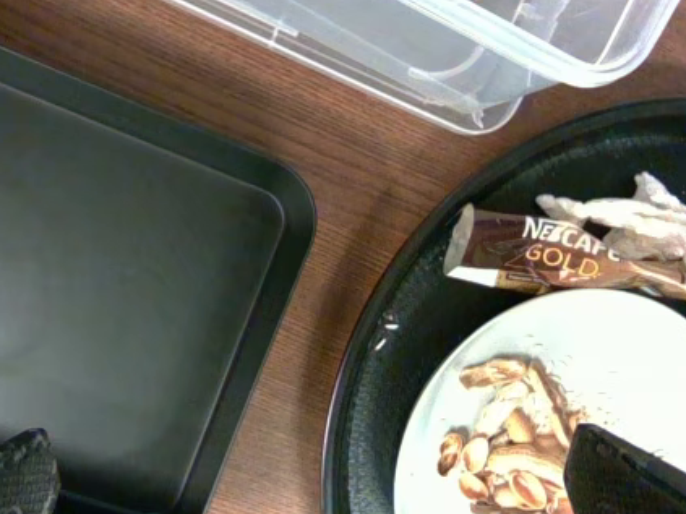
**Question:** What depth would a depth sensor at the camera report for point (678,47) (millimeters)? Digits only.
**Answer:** 290

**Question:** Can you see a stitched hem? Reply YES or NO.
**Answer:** NO

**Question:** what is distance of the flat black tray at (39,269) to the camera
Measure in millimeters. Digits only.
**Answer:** 231

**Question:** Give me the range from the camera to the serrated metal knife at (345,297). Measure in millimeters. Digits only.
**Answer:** can't see any serrated metal knife

